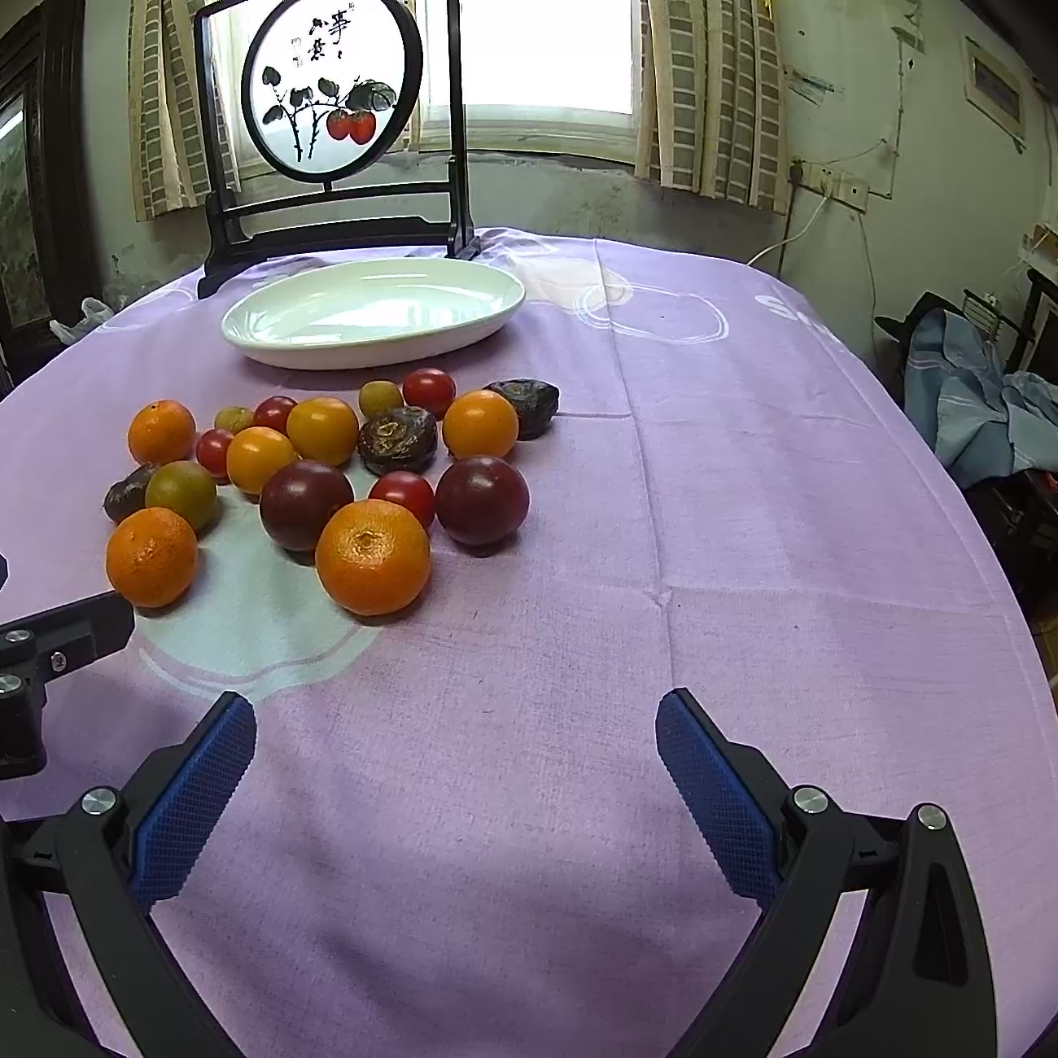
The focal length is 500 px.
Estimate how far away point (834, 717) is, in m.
0.14
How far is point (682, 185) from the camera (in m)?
0.68
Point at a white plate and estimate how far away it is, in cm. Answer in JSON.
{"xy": [357, 313], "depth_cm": 41.5}
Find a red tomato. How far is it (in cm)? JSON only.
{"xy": [407, 490], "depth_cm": 21.0}
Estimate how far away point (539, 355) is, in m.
0.35
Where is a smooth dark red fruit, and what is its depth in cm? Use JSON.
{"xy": [484, 497], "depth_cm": 19.5}
